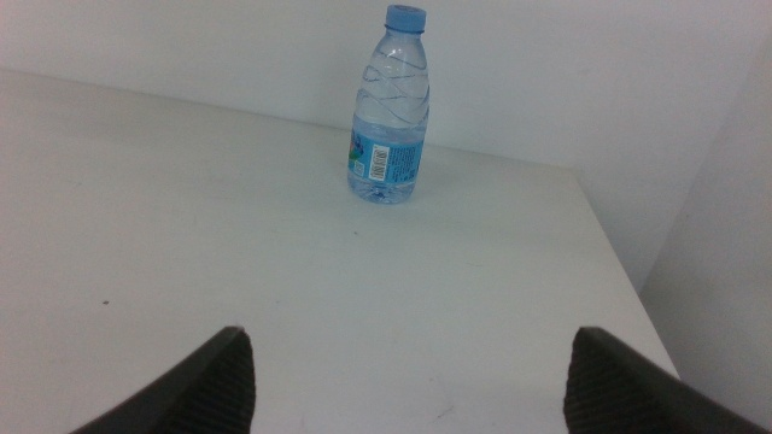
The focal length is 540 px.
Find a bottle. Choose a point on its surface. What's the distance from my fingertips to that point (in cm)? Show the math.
Where the fingertips would meet: at (416, 362), depth ≈ 11.9 cm
Bottle: at (392, 95), depth ≈ 44.6 cm
Ahead = object depth - fingertip depth = 44.6 - 11.9 = 32.7 cm
Right of the fingertips ≈ -0.1 cm
Down from the fingertips ≈ -13.0 cm
Distance = sqrt(ahead^2 + right^2 + down^2) = sqrt(32.7^2 + (-0.1)^2 + (-13.0)^2) = 35.2 cm
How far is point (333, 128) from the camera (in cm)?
64.1
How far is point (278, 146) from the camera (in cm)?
57.3
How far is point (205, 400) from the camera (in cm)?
8.9
